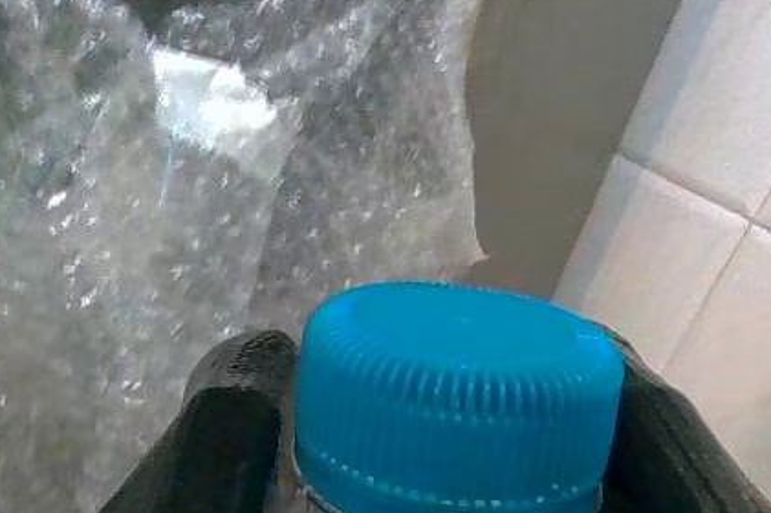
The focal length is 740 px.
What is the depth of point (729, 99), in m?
0.510
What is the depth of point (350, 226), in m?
0.252
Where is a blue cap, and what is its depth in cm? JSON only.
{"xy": [455, 407], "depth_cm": 5.9}
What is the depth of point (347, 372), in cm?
6.3
